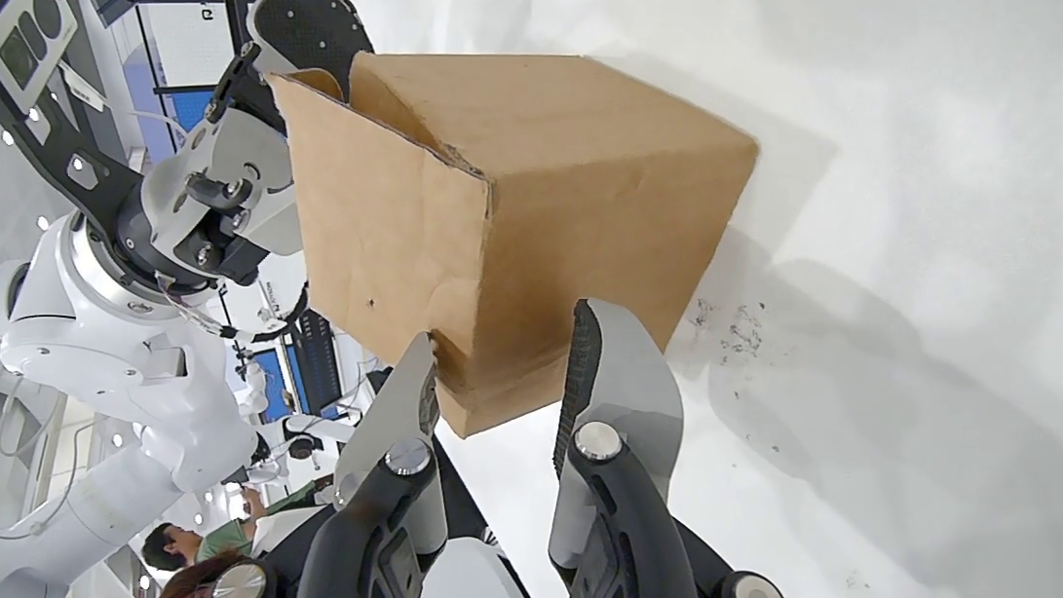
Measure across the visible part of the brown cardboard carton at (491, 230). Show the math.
True span ~ 12.7 cm
Edge pixels: (308, 264), (746, 183)
Span in the image = sqrt((746 - 308)**2 + (264 - 183)**2) = 445 px
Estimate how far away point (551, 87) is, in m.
0.121
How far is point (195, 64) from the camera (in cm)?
318.3
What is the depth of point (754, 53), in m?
0.110
